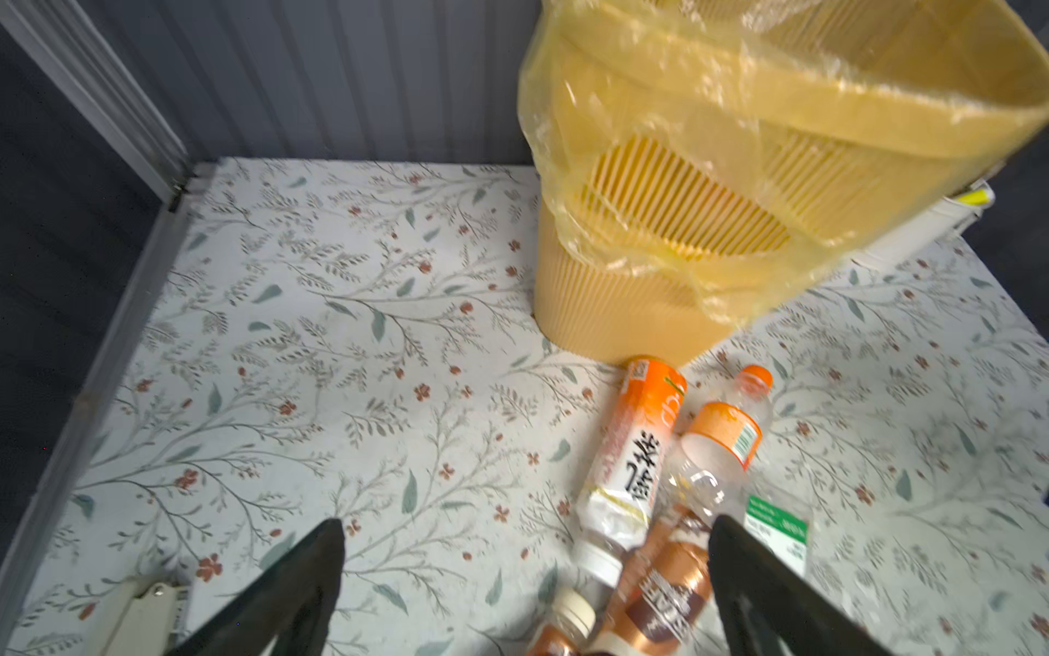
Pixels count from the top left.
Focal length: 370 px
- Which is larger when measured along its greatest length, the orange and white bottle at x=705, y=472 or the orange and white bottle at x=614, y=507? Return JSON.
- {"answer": "orange and white bottle at x=614, y=507"}
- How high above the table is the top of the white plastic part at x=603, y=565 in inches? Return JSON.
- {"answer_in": 1.8}
